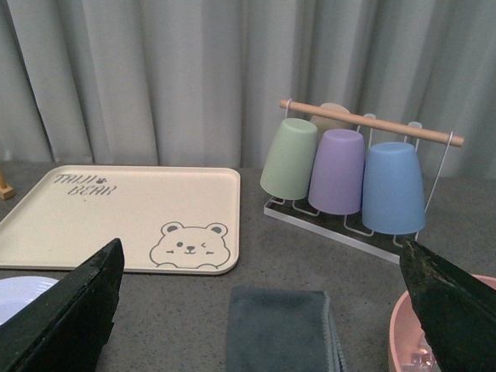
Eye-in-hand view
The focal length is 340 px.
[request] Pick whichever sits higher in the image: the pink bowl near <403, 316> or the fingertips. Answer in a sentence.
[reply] The fingertips are higher in the image.
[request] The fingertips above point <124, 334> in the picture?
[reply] Yes.
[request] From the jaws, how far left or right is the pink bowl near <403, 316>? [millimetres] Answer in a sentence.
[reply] The left-right offset of the pink bowl near <403, 316> with respect to the end effector is 156 mm right.
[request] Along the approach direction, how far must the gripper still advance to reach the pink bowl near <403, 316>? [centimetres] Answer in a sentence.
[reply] In the pointing direction, the distance still to close between the jaws and the pink bowl near <403, 316> is 12.9 cm.
